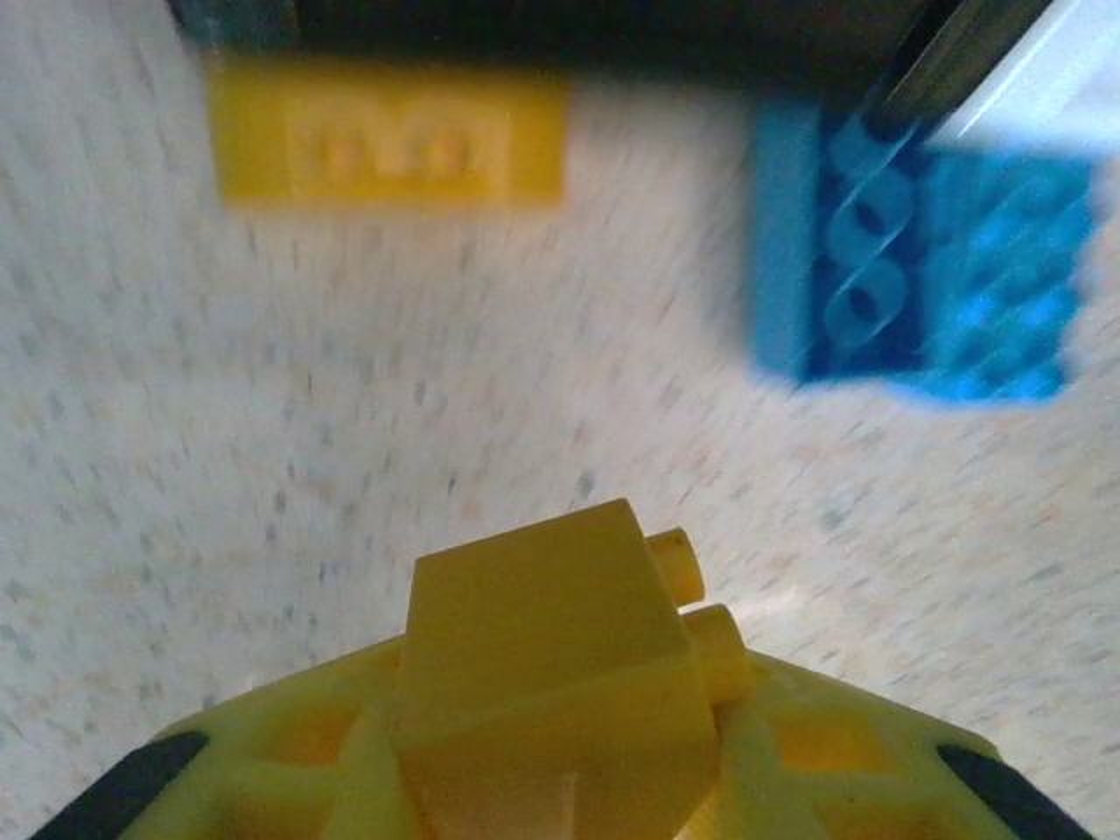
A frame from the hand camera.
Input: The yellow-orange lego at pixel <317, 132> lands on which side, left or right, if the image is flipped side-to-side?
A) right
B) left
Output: A) right
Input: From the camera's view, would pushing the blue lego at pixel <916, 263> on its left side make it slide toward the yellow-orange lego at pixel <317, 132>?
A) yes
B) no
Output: B) no
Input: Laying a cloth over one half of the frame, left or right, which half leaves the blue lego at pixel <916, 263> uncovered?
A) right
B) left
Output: B) left
